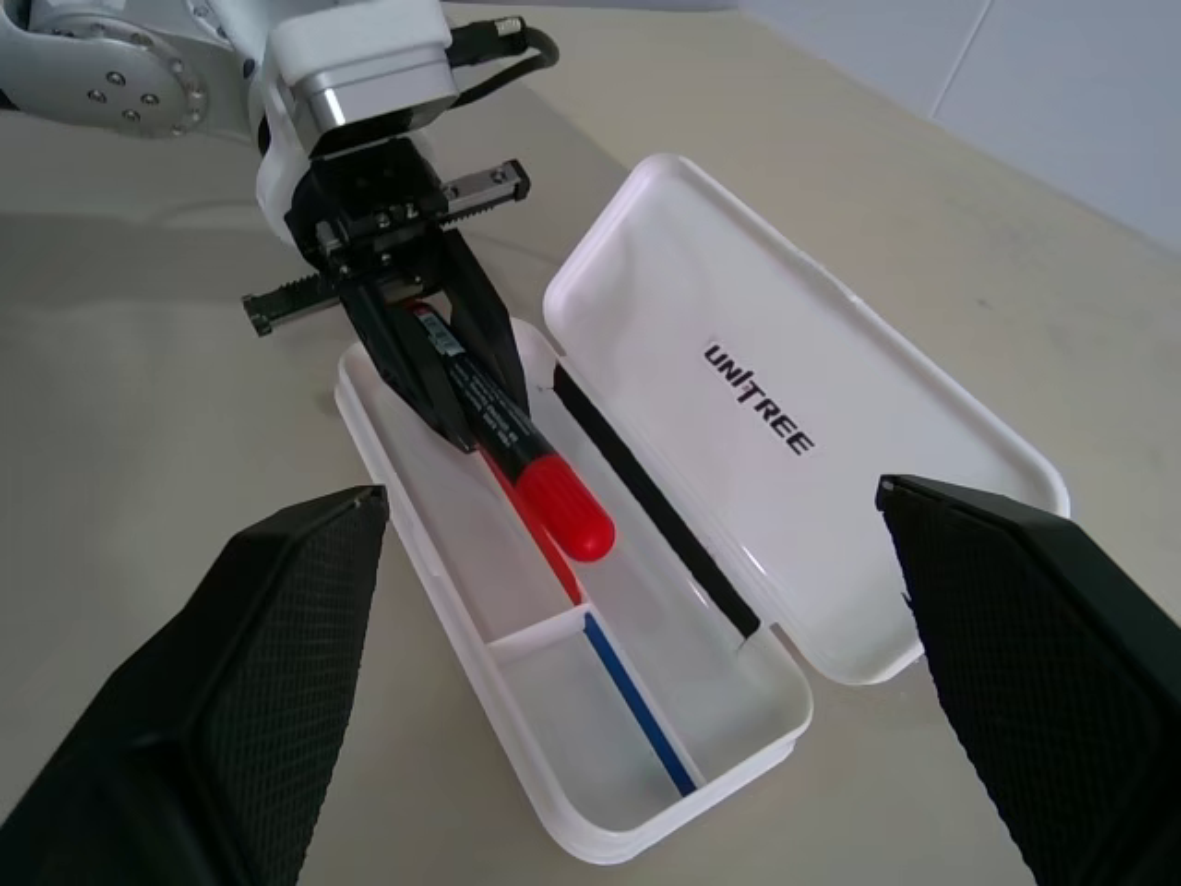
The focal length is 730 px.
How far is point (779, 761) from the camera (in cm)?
20.9
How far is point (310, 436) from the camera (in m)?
0.260
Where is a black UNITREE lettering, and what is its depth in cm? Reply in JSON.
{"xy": [740, 379], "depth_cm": 25.1}
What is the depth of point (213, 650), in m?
0.061
